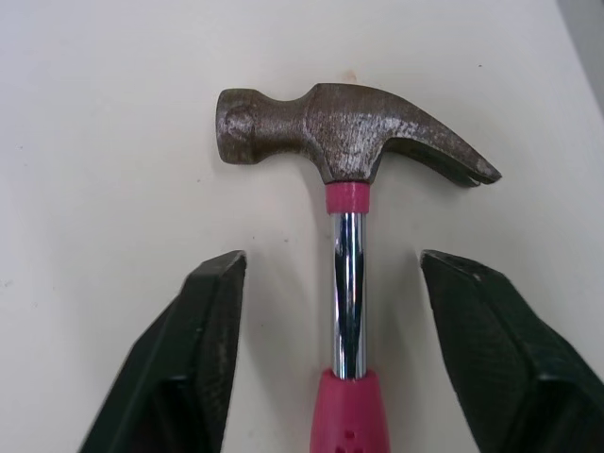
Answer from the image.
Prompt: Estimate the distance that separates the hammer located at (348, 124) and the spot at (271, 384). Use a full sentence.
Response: The straight-line distance between the hammer located at (348, 124) and the spot at (271, 384) is 78 mm.

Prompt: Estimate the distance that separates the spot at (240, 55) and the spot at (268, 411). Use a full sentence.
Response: The straight-line distance between the spot at (240, 55) and the spot at (268, 411) is 108 mm.

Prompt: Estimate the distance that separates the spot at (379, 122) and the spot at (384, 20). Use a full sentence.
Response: The straight-line distance between the spot at (379, 122) and the spot at (384, 20) is 35 mm.

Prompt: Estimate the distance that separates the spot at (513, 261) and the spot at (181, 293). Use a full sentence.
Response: The straight-line distance between the spot at (513, 261) and the spot at (181, 293) is 90 mm.

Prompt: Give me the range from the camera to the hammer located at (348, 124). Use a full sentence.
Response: The image puts the hammer located at (348, 124) at a depth of 100 mm.

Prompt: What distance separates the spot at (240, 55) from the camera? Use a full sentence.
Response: In camera coordinates, the spot at (240, 55) has a depth of 113 mm.

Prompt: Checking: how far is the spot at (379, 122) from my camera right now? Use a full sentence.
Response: The depth of the spot at (379, 122) is 99 mm.

